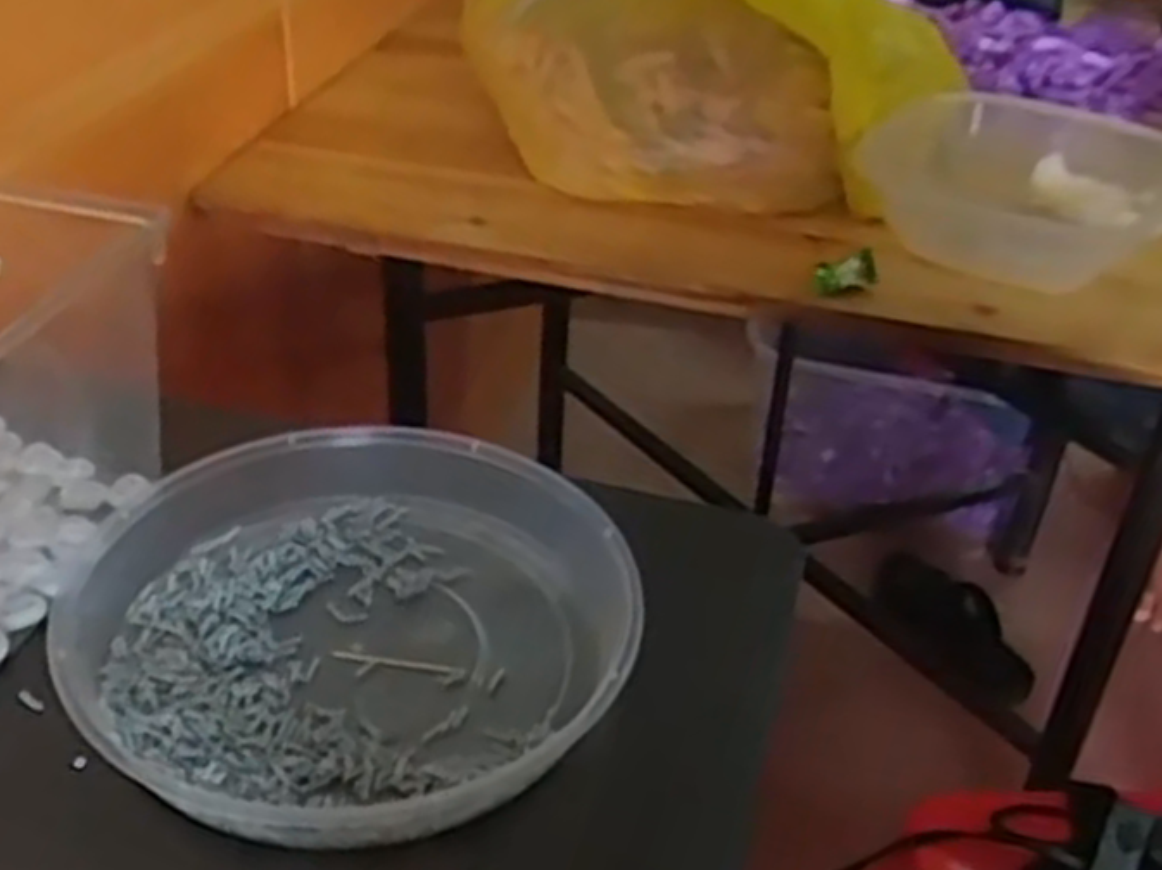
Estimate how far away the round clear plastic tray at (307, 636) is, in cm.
55.0
